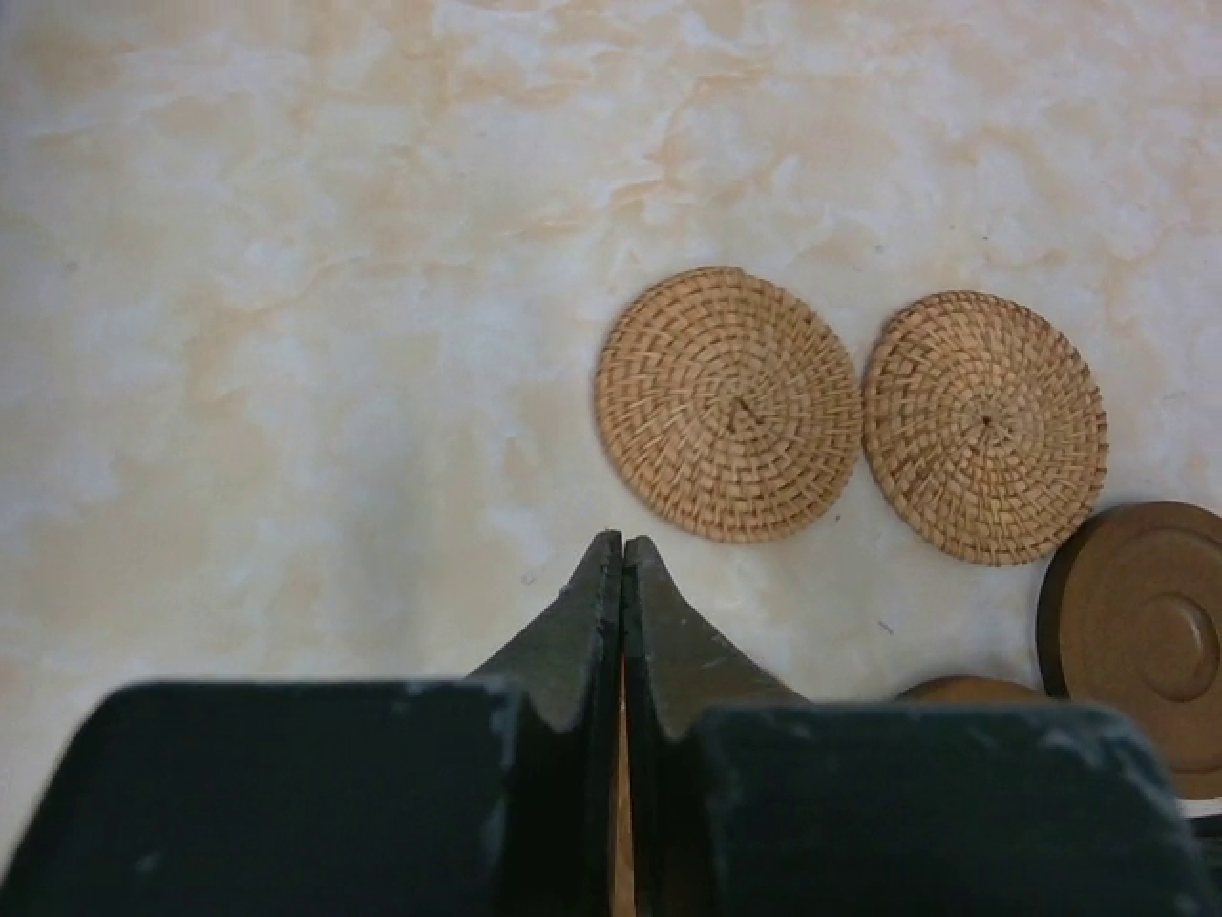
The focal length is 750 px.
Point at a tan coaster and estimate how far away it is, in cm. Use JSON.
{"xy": [728, 400], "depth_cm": 26.2}
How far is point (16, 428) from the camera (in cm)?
21.6
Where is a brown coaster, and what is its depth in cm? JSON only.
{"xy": [1131, 597], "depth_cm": 27.9}
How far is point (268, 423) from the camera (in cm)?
23.2
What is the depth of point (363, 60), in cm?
25.9
